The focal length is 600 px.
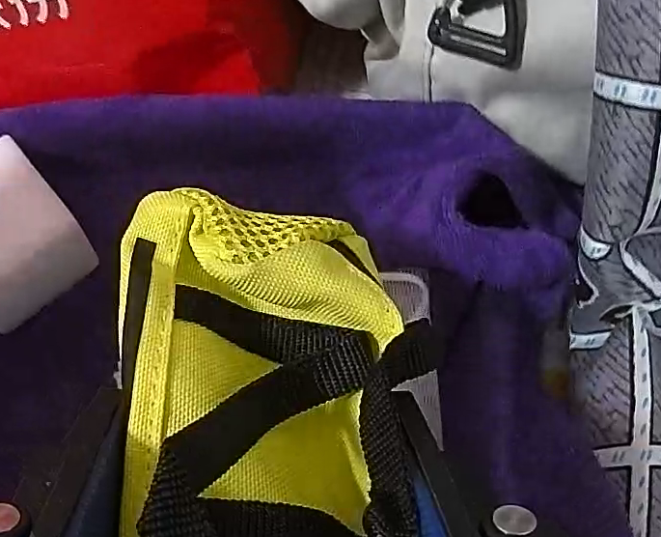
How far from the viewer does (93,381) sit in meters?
0.19

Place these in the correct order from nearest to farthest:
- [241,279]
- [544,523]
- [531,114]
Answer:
[544,523] < [241,279] < [531,114]

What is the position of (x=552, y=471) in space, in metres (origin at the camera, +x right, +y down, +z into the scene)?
(0.059, 0.053, 0.143)

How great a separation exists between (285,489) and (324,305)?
0.04 meters

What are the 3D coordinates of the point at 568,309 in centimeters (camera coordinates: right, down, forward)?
(7.2, 1.2, 16.9)

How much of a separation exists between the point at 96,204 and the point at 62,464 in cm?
17.5

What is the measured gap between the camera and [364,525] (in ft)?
0.33

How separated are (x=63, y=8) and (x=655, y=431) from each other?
25.0cm

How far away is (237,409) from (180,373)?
13 millimetres

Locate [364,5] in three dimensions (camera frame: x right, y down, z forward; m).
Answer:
(0.015, -0.100, 0.211)

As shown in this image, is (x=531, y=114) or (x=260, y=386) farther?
(x=531, y=114)

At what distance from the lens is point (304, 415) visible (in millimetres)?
109

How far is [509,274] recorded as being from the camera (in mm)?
162

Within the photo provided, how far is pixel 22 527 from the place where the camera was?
0.07 m

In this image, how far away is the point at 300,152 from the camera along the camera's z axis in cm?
22.6

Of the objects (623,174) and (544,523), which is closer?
(544,523)

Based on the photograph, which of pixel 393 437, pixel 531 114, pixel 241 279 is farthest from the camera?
pixel 531 114

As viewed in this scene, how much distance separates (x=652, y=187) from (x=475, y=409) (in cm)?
7.5

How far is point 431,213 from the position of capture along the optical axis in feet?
0.58

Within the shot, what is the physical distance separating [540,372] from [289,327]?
0.08 m

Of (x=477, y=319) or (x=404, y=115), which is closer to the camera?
(x=477, y=319)

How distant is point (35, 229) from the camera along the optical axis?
0.20 m

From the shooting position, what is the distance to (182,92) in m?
0.24
